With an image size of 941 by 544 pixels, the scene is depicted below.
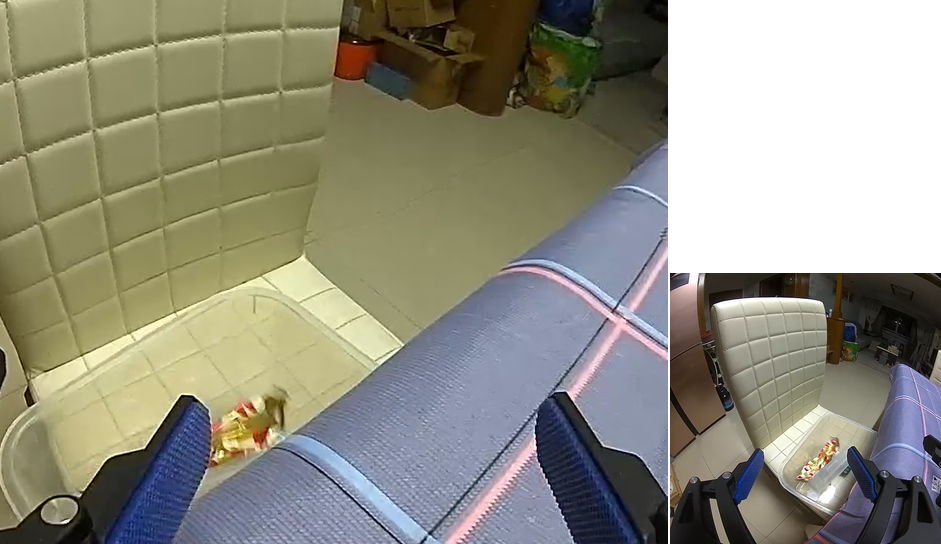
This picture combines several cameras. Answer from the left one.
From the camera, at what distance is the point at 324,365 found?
41.0cm

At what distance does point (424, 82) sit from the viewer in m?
2.134

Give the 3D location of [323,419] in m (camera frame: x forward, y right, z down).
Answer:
(0.199, -0.005, 0.057)

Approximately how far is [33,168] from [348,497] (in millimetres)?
364

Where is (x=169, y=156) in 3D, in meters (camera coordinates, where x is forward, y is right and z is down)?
(0.473, -0.156, -0.108)

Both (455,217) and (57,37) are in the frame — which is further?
(455,217)

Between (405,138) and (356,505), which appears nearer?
(356,505)

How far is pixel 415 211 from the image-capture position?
162.5cm

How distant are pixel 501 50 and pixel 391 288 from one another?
132.9 cm

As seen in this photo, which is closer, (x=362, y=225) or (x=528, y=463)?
(x=528, y=463)

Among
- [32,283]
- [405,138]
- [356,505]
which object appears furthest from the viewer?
[405,138]

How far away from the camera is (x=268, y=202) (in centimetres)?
59.2

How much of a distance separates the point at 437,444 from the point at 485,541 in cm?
4.1

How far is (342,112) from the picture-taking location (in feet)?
6.687

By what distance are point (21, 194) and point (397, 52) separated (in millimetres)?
2051

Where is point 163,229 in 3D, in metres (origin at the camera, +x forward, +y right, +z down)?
(0.520, -0.175, -0.043)

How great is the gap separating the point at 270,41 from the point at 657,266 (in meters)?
0.379

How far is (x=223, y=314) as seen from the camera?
41.6 cm

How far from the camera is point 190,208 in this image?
0.527 m

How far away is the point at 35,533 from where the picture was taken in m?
0.067

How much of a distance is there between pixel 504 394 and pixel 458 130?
2.033 meters

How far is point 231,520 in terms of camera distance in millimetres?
156

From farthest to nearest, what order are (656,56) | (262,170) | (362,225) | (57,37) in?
(656,56)
(362,225)
(262,170)
(57,37)
